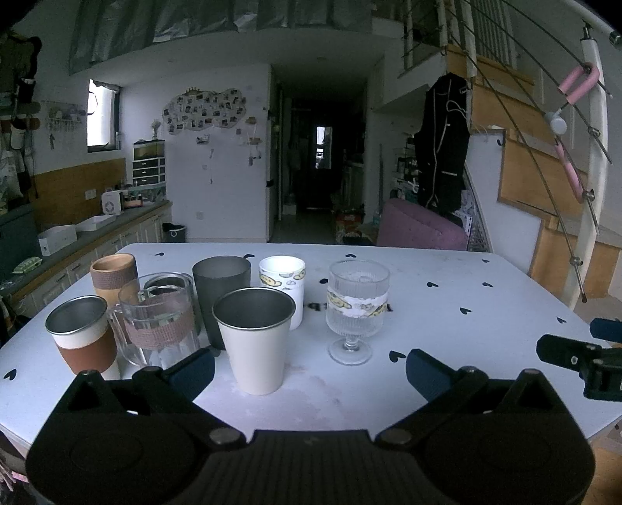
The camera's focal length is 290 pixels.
Q1. If the brown-sleeved steel cup seen at (81, 337)'s image x-coordinate (increasing rightward) were mistakenly reported using the white steel-lined cup seen at (254, 342)'s, would the value be too small or too large?
A1. too large

Q2. With pixel x increasing to the right, is the image centre's x minus the tan cup seen at (113, 274)'s x-coordinate negative or positive?
A2. positive

Q3. If you sort the white steel-lined cup seen at (254, 342) and the brown-sleeved steel cup seen at (81, 337) by negative x ascending, which is at index 0, the brown-sleeved steel cup seen at (81, 337) or the white steel-lined cup seen at (254, 342)?
A3. the white steel-lined cup

